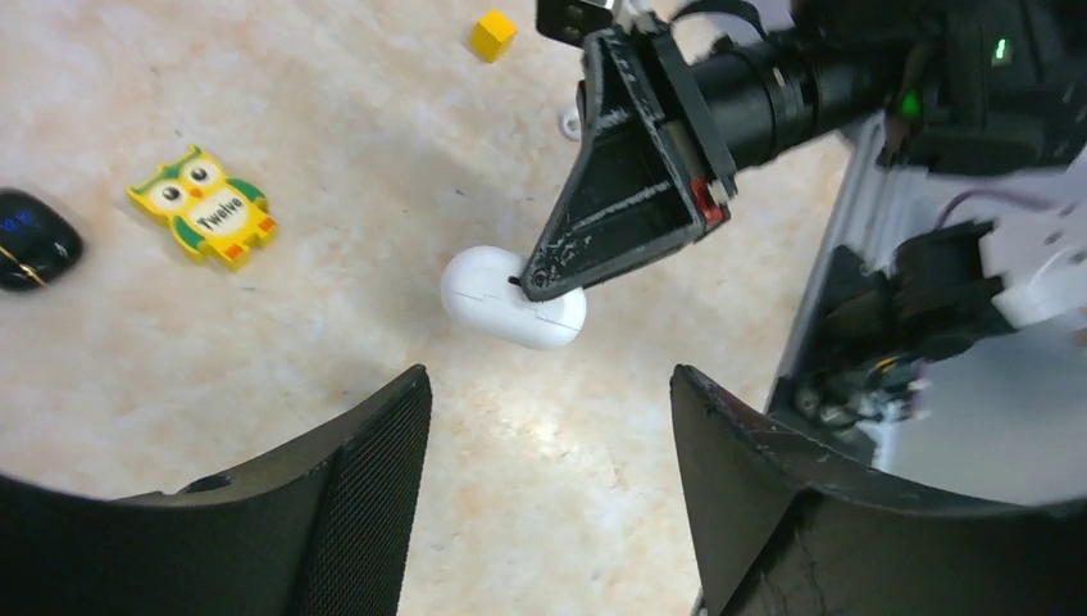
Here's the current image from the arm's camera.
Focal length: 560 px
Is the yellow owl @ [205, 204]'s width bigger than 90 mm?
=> No.
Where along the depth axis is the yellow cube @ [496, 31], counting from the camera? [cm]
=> Depth: 44.3 cm.
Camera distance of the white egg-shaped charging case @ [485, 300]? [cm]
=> Around 24.4 cm.
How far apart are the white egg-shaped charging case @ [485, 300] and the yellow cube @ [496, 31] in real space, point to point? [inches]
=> My estimate is 11.6 in.
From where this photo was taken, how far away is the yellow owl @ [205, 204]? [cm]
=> It's roughly 32.0 cm from the lens.
